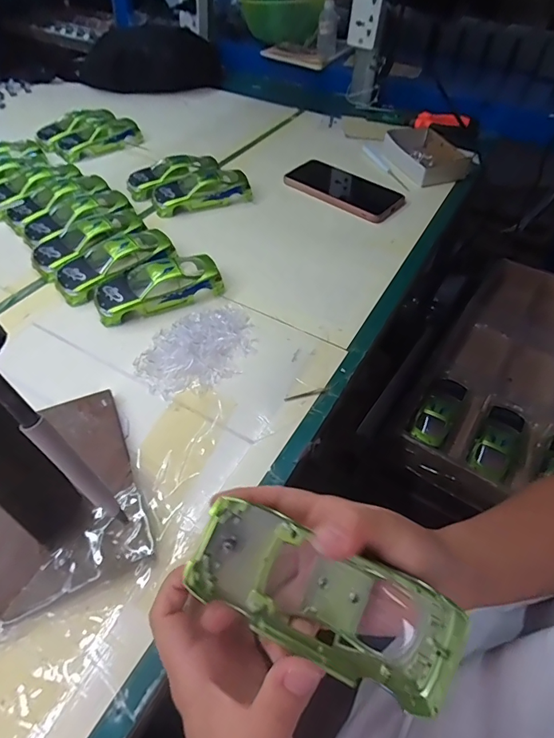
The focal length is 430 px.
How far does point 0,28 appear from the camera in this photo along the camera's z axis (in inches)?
70.97

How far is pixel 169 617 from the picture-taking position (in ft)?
0.718

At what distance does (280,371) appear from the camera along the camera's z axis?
401 millimetres

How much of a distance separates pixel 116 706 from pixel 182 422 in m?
0.188

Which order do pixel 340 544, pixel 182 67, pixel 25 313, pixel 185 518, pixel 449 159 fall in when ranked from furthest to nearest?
pixel 182 67
pixel 449 159
pixel 25 313
pixel 185 518
pixel 340 544

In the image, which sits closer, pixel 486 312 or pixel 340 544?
pixel 340 544

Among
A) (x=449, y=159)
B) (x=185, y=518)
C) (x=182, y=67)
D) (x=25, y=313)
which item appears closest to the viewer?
(x=185, y=518)

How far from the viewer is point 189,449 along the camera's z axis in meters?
0.346

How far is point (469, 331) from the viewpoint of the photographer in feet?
2.306

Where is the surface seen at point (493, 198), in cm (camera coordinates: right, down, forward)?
(64.5, -50.7, 128.6)

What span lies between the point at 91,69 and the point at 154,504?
87.4cm

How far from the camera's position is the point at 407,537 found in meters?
0.223

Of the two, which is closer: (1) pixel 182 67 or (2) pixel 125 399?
(2) pixel 125 399

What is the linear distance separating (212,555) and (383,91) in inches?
33.43

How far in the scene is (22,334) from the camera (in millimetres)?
416

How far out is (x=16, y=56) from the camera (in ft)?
6.110

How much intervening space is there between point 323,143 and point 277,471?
0.576 meters

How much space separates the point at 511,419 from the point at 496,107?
584 mm

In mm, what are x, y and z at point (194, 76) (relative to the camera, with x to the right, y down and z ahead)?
(-160, -572, 844)

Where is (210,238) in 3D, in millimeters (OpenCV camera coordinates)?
(-81, -158, 522)

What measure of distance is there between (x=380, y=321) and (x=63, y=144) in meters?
0.542

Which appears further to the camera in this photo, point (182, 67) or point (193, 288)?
point (182, 67)

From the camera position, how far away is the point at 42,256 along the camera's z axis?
1.528ft
